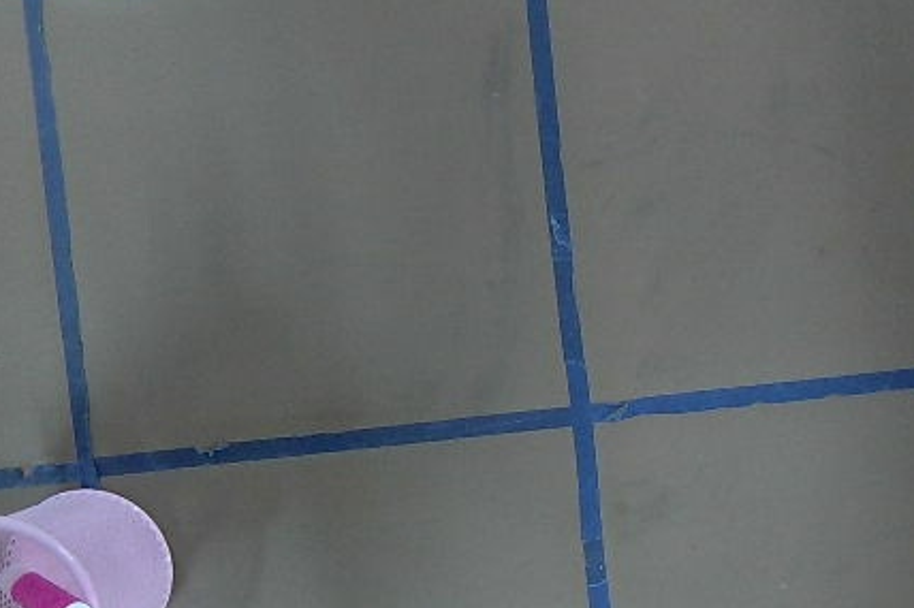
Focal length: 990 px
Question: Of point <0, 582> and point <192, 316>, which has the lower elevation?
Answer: It's point <192, 316>.

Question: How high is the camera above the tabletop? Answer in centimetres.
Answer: The camera is at 48.6 centimetres.

